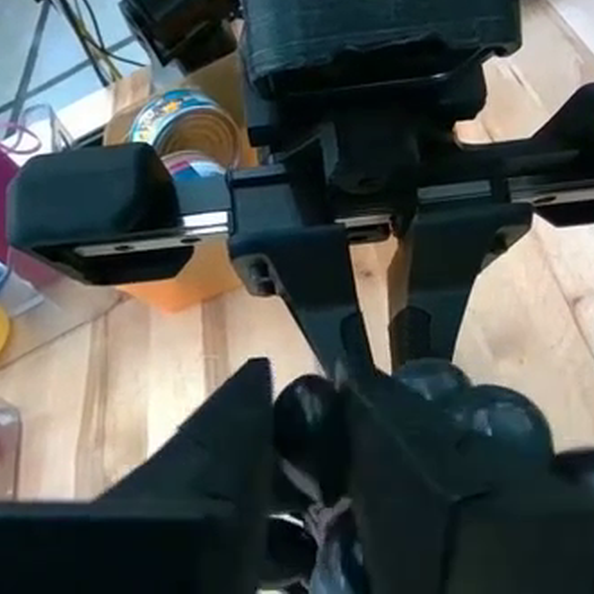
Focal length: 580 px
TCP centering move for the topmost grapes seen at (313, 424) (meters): 0.000 right; 0.004 down
